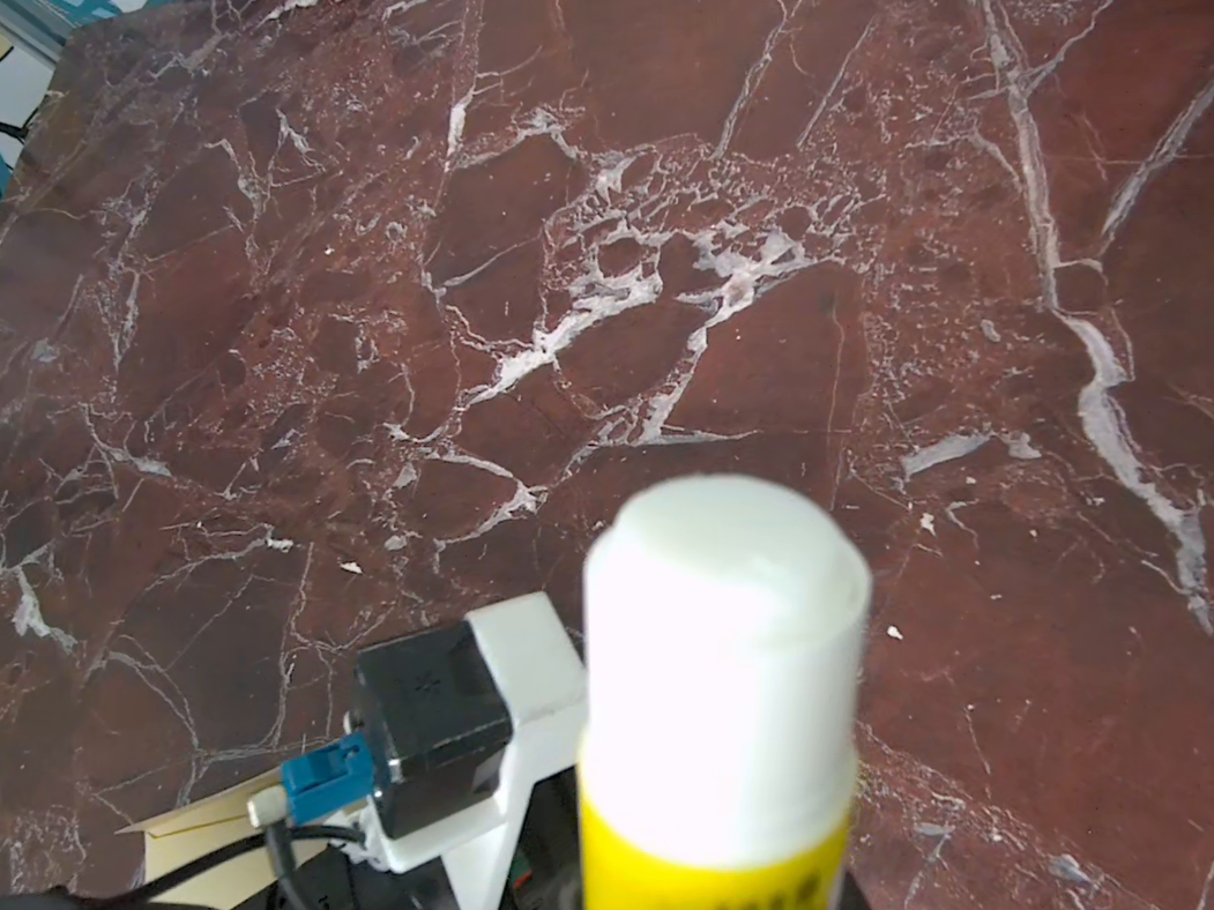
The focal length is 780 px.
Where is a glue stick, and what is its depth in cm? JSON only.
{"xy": [729, 581], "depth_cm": 5.7}
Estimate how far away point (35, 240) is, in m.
0.60
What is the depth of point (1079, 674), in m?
0.26
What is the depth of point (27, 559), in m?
0.49
